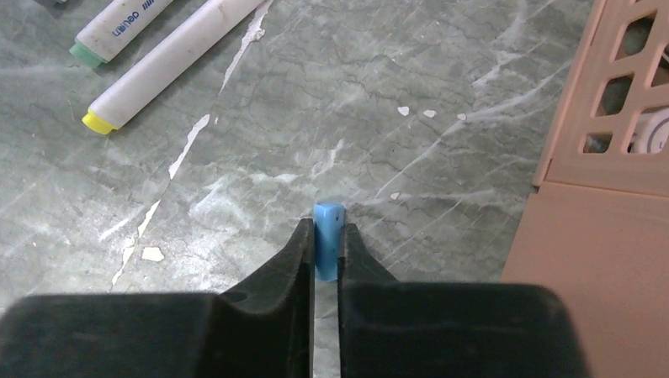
Question: The spot at pixel 647,33 — depth?
A) 4.7 inches
B) 10.0 inches
C) 1.0 inches
D) 2.2 inches
Answer: A)

Question: Estimate the distance from the camera to the blue cap at 327,219.
A) 5.5 inches
B) 0.9 inches
C) 3.0 inches
D) 1.6 inches
Answer: A)

Question: Depth reading at the peach lattice organiser at 572,271?
A) 7.3 inches
B) 4.4 inches
Answer: B)

Question: What's the range from the camera to the spot at pixel 413,244?
A) 3.2 inches
B) 6.1 inches
Answer: B)

Question: the depth at the spot at pixel 544,93?
A) 11.3 inches
B) 22.2 inches
C) 5.8 inches
Answer: C)

